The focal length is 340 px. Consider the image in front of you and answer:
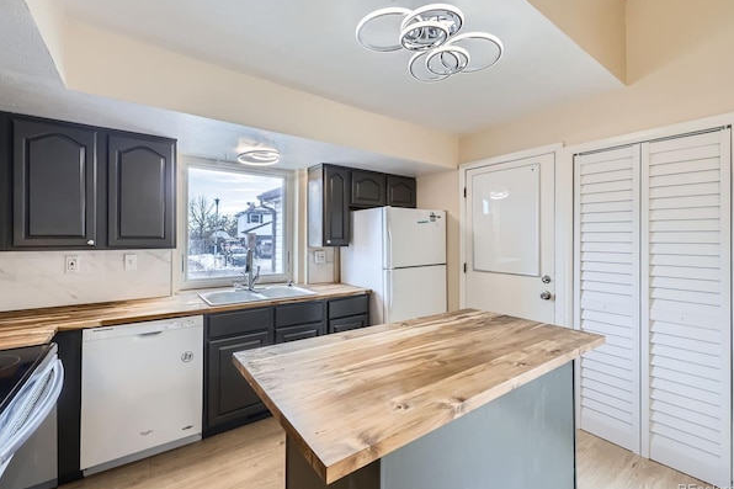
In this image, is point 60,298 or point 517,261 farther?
point 517,261

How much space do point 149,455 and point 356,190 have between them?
252cm

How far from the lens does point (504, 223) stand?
2916 millimetres

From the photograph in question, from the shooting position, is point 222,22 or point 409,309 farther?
point 409,309

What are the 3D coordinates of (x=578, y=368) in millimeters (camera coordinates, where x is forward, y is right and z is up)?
(2456, 1525, -895)

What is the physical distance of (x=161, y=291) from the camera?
255 cm

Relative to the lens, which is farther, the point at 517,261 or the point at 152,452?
the point at 517,261

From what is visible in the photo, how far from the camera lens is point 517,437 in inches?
51.6

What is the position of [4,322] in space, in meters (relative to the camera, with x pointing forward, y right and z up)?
(1.78, -1.94, -0.41)

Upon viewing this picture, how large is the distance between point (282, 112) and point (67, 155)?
4.17ft

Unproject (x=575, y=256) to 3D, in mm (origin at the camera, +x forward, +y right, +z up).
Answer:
(2482, 1535, -87)

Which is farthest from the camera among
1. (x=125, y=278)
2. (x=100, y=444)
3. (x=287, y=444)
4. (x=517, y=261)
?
(x=517, y=261)

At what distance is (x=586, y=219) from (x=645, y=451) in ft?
4.97

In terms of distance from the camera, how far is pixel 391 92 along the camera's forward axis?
2.31m

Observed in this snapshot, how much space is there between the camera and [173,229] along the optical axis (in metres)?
2.33

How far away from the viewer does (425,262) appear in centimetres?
321

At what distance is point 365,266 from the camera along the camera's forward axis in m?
3.17

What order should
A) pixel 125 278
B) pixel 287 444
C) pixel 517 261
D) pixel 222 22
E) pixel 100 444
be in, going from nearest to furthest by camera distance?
1. pixel 287 444
2. pixel 222 22
3. pixel 100 444
4. pixel 125 278
5. pixel 517 261

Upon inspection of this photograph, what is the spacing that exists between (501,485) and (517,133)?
2530mm

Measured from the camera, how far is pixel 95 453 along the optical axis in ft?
6.21

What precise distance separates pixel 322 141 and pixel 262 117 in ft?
1.46

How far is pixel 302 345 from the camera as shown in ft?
4.46

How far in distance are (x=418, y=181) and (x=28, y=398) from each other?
3.37 metres
